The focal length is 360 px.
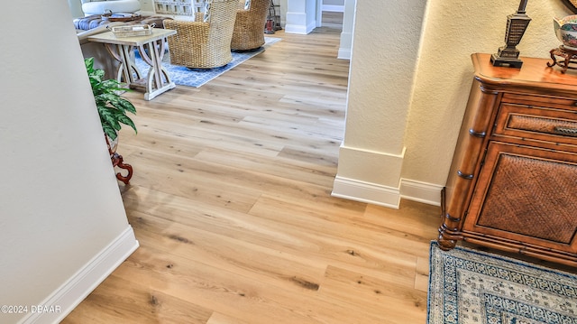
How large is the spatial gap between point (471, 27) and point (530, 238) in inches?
42.3

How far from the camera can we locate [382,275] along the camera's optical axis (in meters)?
1.80

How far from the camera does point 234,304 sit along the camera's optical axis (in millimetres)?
1647

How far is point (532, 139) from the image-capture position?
5.07 ft

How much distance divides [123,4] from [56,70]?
7.17m

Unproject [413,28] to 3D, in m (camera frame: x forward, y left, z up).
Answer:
(1.80, -0.62, 0.66)

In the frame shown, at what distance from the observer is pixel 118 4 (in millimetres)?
7367

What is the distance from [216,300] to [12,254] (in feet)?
2.68

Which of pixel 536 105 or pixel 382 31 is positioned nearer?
pixel 536 105

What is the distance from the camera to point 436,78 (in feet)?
6.57

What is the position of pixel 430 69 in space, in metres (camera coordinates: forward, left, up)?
(1.99, -0.78, 0.51)

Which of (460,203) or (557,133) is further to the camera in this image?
(460,203)

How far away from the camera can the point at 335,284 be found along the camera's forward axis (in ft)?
5.75

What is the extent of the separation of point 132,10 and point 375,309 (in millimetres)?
8073

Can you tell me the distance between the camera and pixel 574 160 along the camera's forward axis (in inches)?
60.1

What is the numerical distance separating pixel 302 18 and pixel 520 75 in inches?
225

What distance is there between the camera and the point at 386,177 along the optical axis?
87.4 inches

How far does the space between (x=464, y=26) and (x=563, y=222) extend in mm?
1041

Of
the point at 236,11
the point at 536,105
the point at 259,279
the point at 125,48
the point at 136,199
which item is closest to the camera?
the point at 536,105

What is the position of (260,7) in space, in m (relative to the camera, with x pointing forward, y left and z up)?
(5.32, 0.42, 2.25)

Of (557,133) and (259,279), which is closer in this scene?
(557,133)

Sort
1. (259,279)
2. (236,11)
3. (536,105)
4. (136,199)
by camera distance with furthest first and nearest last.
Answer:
(236,11) > (136,199) > (259,279) > (536,105)

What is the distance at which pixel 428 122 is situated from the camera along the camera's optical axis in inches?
84.0
